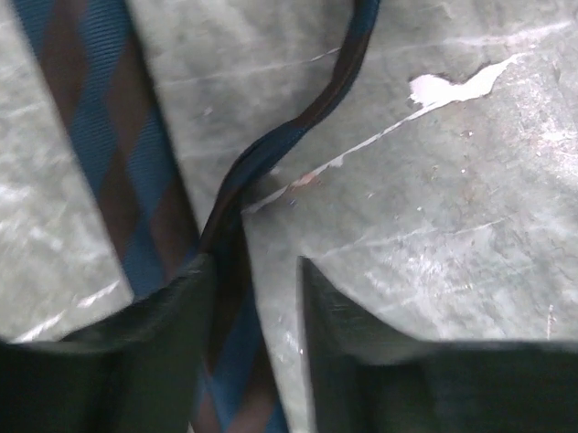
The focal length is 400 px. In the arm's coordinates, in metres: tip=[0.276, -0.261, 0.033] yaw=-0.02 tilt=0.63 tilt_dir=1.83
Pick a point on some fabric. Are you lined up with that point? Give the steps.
Fabric: at (80, 30)
Spot straight below the gripper: (269, 245)
Error right in the image ≈ -0.076 m
Error up in the image ≈ 0.086 m
Image right, in the arm's axes = (cos(yaw), sin(yaw)) = (cos(-0.02), sin(-0.02)) = (1.000, -0.020)
Image up, in the arm's axes = (-sin(yaw), cos(yaw)) = (0.020, 1.000)
Move = error right × image right + error up × image up = -0.076 × (1.000, -0.020) + 0.086 × (0.020, 1.000) = (-0.074, 0.088) m
New position = tip + move = (0.276, -0.261) + (-0.074, 0.088) = (0.202, -0.173) m
Length of the move = √((-0.074)² + 0.088²) = 0.115 m
Lined up (within 0.02 m)? 0.115 ≥ 0.02, so no
